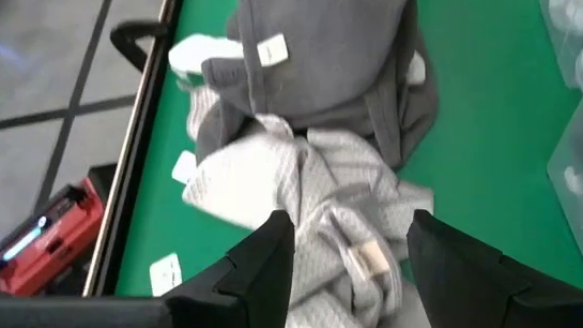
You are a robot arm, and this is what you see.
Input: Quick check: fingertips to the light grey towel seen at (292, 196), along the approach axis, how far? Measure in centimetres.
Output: 19.7 centimetres
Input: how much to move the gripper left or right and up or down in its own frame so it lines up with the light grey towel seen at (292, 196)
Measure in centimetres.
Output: left by 3.4 centimetres; down by 7.9 centimetres
